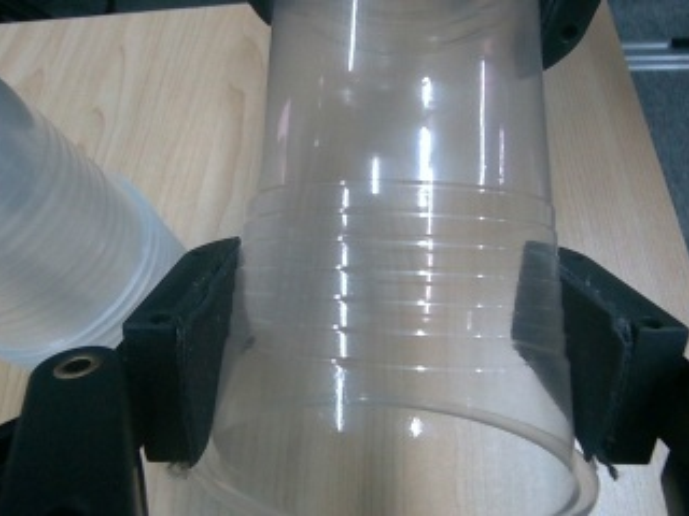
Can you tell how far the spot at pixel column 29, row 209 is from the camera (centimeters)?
~11.5 cm
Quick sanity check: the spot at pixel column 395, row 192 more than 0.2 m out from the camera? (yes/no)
no
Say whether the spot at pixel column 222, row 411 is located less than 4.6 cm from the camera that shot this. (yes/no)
no
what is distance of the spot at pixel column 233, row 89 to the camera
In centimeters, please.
~31.7 cm
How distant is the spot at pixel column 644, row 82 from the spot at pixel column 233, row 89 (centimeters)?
~109.4 cm
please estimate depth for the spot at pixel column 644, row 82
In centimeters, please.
~105.8 cm
